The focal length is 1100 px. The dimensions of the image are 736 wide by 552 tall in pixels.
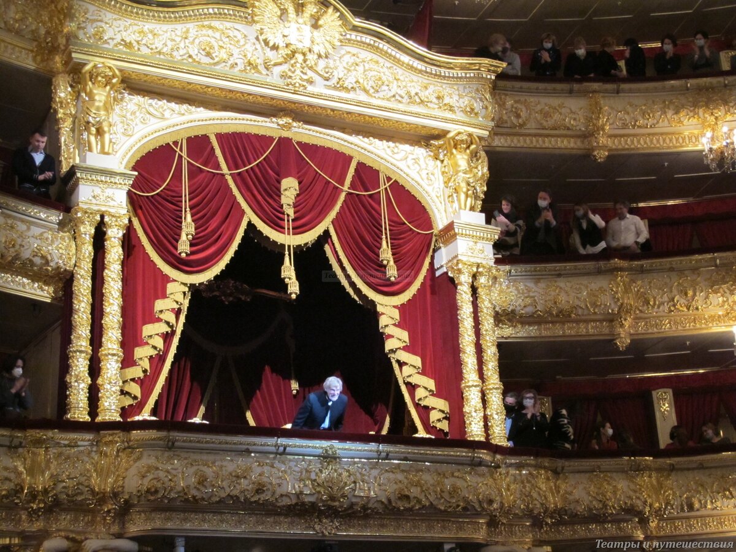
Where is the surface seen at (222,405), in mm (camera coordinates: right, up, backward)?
(-1724, -1535, -12992)

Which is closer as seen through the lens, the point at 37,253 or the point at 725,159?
the point at 37,253

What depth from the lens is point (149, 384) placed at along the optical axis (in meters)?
10.3

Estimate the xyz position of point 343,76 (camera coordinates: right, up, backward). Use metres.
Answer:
(-0.27, 2.25, -12.35)

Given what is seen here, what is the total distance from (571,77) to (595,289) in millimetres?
3062

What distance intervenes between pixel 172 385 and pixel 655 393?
286 inches

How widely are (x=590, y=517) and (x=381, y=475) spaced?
2.71m

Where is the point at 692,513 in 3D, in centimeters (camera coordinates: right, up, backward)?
(358, -261, -1209)

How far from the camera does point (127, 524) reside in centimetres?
941

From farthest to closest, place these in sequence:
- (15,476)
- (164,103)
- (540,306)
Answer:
(540,306), (164,103), (15,476)

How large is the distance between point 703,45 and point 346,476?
30.5 feet

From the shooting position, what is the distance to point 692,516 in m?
12.1

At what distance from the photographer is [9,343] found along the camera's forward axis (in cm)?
1200

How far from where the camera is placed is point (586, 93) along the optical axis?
1497cm

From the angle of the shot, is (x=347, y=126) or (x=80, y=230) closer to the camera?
(x=80, y=230)

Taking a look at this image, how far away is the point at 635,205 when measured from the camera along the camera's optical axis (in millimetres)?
16406

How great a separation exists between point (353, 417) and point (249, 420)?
1.22 meters

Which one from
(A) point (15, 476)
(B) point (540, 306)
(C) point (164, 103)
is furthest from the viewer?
(B) point (540, 306)

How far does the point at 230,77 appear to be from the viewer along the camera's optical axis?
11688 millimetres

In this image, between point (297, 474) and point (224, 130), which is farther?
point (224, 130)

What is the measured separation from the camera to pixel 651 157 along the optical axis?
15148 mm

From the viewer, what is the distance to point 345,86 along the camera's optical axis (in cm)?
1231

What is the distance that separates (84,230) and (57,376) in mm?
1807
